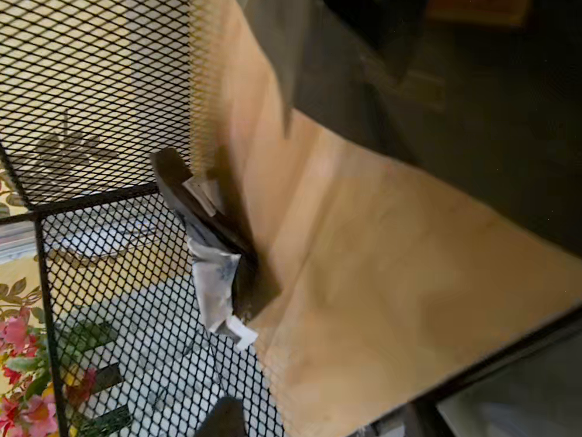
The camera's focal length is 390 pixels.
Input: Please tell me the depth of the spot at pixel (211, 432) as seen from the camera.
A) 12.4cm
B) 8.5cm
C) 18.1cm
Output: B) 8.5cm
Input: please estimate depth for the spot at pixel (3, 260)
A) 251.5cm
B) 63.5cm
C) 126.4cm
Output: B) 63.5cm
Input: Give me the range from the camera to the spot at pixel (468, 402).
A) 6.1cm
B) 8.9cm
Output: B) 8.9cm
